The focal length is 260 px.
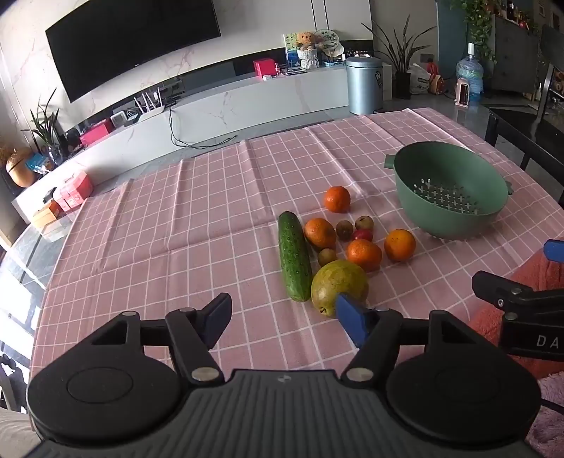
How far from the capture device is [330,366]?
0.260m

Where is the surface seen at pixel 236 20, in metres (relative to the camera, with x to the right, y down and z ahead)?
(-0.322, -1.488, 1.346)

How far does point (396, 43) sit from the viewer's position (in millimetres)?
1635

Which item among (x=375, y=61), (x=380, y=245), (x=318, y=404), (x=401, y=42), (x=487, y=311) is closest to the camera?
(x=318, y=404)

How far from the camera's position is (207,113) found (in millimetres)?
1573

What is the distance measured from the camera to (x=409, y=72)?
1694 mm

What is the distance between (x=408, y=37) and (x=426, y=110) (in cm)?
174.0

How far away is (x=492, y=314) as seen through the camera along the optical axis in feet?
0.759

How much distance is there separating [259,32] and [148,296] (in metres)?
1.879

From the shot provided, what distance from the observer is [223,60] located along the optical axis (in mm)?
1543

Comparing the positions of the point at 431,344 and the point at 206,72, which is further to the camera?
the point at 206,72

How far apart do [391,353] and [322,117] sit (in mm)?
1826

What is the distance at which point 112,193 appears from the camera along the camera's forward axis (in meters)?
0.627

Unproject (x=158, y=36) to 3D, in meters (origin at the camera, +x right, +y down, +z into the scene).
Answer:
(-0.815, -1.301, 1.201)

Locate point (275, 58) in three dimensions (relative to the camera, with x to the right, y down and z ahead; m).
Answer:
(-0.059, -1.326, 1.649)

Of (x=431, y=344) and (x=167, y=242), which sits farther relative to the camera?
(x=167, y=242)

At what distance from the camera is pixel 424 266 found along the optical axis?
1.062 feet

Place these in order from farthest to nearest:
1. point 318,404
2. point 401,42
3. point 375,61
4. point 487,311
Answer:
1. point 401,42
2. point 375,61
3. point 487,311
4. point 318,404

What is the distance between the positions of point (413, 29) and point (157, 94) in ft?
7.188

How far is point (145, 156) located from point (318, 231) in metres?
1.738

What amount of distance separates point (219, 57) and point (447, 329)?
2011 mm

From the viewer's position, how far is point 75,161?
4.782 ft
